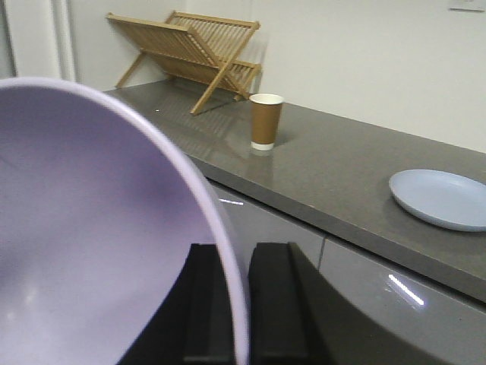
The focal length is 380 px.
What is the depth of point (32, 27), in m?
1.178
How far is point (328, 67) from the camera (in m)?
1.309
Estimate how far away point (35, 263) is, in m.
0.168
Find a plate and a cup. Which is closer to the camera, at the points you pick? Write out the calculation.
Plate: pixel (446, 199), depth ≈ 79.3 cm
Cup: pixel (266, 104), depth ≈ 91.8 cm
Compare the depths: 79.3 < 91.8
Answer: plate
